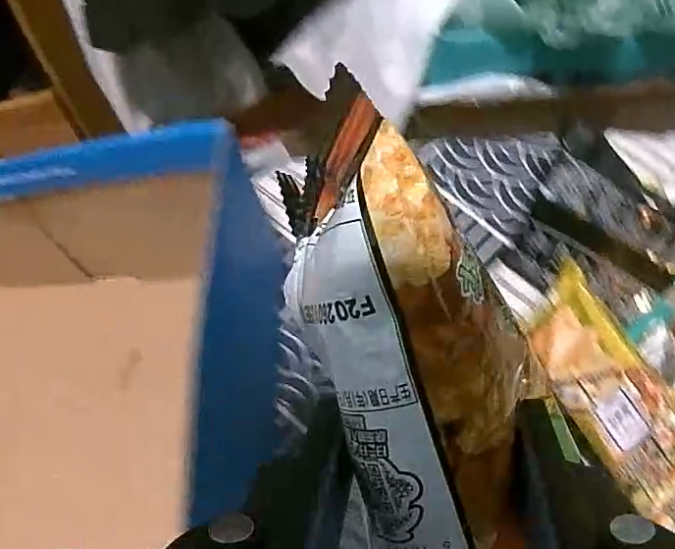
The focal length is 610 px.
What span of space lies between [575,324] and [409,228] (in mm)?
186

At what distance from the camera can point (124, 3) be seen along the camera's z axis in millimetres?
479

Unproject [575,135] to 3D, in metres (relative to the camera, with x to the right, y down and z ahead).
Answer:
(0.112, -0.067, 0.265)

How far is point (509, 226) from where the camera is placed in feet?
1.043

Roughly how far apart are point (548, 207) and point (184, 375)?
206mm

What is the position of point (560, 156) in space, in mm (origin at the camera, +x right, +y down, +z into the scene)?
(104, -55, 264)

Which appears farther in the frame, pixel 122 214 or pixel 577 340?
pixel 122 214

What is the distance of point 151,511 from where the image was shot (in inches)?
10.94

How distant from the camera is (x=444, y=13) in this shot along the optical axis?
1.359 ft

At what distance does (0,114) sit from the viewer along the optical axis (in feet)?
2.398

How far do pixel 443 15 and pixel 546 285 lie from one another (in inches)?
9.31

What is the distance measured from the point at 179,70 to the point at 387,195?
0.688m

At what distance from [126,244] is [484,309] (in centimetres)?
26.0

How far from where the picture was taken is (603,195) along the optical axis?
256mm

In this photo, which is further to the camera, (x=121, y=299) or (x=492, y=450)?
(x=121, y=299)

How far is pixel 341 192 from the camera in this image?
0.094 m

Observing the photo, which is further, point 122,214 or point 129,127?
point 129,127

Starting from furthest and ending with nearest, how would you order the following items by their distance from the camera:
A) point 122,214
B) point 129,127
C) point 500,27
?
point 129,127 > point 500,27 > point 122,214

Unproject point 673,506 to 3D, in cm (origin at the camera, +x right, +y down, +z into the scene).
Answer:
(12.2, 8.8, 18.7)

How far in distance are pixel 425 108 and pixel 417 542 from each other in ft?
1.333

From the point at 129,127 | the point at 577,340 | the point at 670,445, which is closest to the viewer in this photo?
the point at 670,445

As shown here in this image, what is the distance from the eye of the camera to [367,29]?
0.437m

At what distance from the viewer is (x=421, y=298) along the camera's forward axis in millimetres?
92
